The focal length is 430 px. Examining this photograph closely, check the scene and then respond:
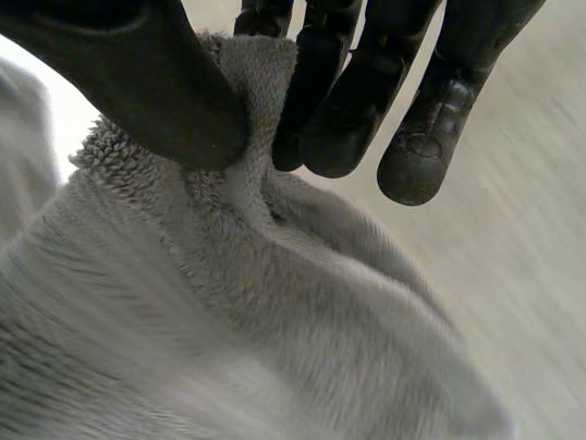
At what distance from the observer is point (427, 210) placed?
22.00 inches

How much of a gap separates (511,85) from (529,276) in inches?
9.20

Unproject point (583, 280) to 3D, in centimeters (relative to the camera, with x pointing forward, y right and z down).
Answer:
(47.7, 31.4, 6.5)

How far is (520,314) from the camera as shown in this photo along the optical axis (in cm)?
49.8

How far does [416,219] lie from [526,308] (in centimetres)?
15.9

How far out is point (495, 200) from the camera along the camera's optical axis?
0.525 metres

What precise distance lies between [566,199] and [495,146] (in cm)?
9.9

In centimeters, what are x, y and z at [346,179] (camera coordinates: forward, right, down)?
(61.1, 7.6, -5.8)

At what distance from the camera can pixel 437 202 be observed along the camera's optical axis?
1.818 feet

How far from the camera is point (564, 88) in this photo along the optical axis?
50.9 cm

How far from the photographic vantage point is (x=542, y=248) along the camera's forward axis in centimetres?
49.7

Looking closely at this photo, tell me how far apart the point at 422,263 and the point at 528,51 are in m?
0.294

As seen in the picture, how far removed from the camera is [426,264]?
550 mm

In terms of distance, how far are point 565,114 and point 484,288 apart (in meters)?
0.224

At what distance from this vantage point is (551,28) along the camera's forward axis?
0.523 metres

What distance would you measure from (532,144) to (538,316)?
19.9 centimetres

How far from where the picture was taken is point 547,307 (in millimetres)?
488

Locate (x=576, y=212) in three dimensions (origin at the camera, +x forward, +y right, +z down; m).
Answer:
(0.488, 0.316, -0.008)
